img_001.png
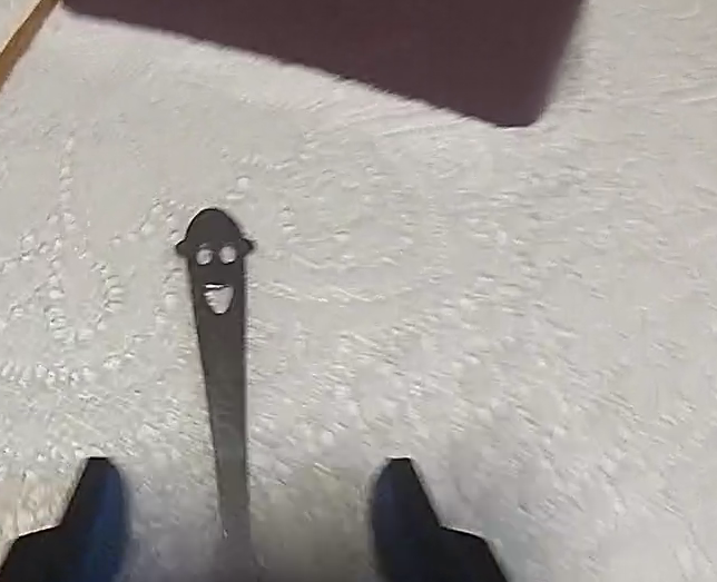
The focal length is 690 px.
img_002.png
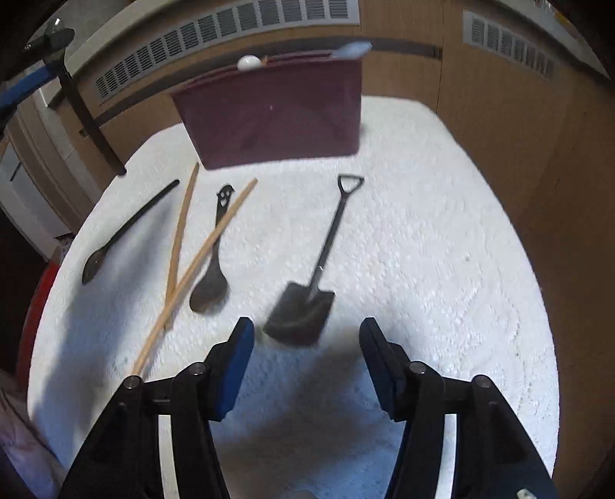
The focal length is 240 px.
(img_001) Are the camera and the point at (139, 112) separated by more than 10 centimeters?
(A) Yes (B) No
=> (A) Yes
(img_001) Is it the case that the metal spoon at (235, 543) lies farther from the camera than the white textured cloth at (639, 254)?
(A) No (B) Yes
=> (A) No
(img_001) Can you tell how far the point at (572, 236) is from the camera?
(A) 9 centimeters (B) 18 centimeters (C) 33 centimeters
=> (B) 18 centimeters
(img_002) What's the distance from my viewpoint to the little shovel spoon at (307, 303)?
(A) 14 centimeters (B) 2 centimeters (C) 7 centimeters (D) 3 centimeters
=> (A) 14 centimeters
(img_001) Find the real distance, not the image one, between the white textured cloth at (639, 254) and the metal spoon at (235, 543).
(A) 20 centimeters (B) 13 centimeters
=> (B) 13 centimeters
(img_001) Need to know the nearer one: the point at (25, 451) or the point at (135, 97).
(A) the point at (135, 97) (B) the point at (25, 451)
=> (B) the point at (25, 451)
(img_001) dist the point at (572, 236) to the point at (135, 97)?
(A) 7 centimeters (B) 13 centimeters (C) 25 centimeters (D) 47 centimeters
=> (B) 13 centimeters
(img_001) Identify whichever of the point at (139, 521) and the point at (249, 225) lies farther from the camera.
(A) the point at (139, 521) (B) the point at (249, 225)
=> (B) the point at (249, 225)
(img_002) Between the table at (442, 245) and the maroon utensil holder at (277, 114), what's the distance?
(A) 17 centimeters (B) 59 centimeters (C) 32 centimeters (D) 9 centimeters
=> (A) 17 centimeters
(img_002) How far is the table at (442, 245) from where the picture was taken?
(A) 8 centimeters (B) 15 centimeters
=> (B) 15 centimeters
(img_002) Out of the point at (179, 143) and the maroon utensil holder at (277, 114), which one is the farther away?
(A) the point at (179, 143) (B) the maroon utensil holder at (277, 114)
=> (A) the point at (179, 143)
